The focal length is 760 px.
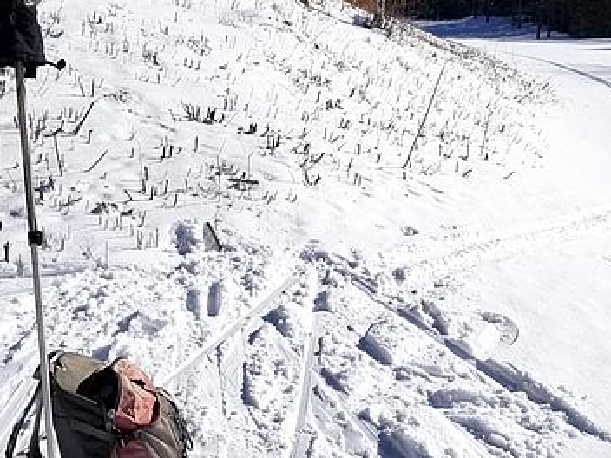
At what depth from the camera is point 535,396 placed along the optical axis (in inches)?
167

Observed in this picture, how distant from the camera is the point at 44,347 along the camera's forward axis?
2.83 metres

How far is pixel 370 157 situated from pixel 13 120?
10.9 feet

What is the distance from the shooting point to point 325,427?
12.8 feet

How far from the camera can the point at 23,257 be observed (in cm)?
509

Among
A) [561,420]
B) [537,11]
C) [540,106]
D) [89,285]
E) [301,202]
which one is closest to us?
[561,420]

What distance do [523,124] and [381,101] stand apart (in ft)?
9.63

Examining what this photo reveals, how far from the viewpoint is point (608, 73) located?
21178 millimetres

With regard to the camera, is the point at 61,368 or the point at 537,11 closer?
the point at 61,368

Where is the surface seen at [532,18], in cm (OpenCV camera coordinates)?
(1926, -1791, 6367)

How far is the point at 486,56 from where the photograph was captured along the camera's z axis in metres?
20.9

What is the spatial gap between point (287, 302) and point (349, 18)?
11.6 m

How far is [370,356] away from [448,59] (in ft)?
41.6

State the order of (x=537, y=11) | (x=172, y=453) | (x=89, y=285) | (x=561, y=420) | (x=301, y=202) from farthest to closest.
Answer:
(x=537, y=11) → (x=301, y=202) → (x=89, y=285) → (x=561, y=420) → (x=172, y=453)

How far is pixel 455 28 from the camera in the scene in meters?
61.4

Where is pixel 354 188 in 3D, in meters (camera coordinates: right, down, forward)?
(0.46, -0.37, 6.92)

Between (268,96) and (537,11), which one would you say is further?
(537,11)

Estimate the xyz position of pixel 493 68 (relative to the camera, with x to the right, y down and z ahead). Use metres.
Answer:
(4.59, -3.90, 18.25)

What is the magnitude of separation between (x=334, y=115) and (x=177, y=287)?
14.0ft

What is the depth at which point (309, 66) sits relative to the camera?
10117 mm

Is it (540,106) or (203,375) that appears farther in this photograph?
(540,106)

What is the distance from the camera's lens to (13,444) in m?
3.26

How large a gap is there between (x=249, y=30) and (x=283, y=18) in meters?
1.54
